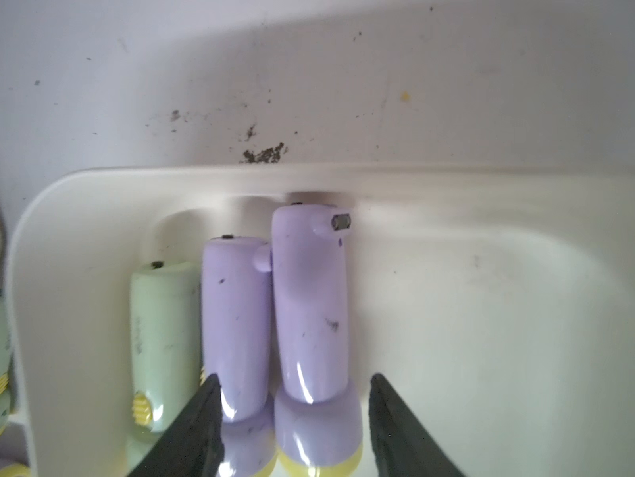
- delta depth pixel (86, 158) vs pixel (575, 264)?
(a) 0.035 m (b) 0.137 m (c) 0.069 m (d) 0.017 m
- (a)
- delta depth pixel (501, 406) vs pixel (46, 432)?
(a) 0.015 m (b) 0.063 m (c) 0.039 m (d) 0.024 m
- (c)
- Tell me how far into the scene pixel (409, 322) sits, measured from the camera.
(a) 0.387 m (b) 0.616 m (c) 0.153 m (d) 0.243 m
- (c)
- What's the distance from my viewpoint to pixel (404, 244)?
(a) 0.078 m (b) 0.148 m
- (b)
